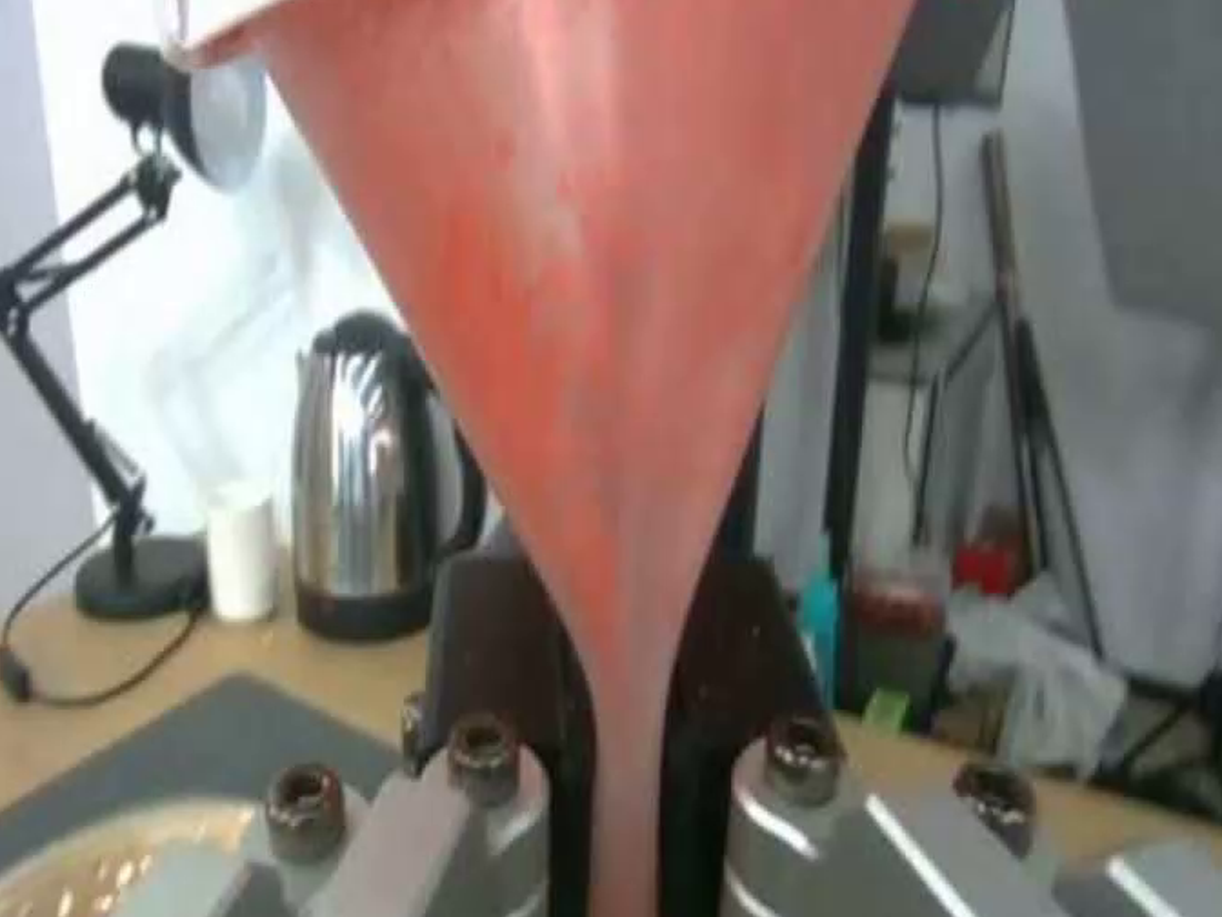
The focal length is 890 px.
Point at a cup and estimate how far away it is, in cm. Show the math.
Location: (242, 524)
Opposite edges: (208, 553), (277, 553)
Size in the image = 277 - 208 = 69 px
Actual size ≈ 6.9 cm
Distance from the camera = focal length · actual size / size in the image = 890 · 6.9 / 69 = 89.0 cm
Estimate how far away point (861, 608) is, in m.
1.233
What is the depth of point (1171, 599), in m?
2.617
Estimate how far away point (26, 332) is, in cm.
94.4
